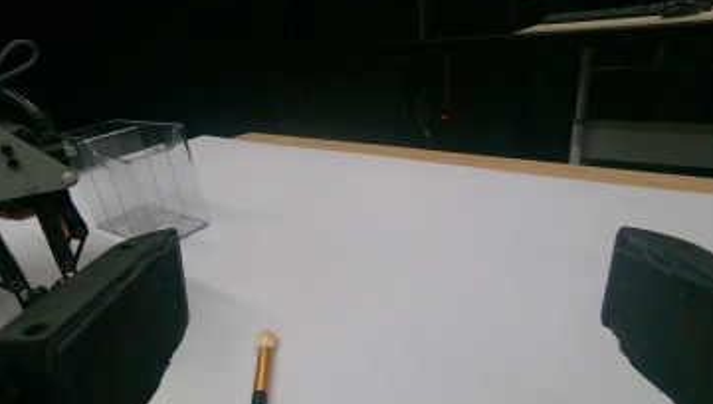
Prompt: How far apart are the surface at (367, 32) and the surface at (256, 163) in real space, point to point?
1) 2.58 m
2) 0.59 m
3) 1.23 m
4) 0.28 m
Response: 3

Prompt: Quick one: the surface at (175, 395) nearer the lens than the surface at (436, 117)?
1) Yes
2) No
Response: 1

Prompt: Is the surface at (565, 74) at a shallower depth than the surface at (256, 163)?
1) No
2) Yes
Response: 1

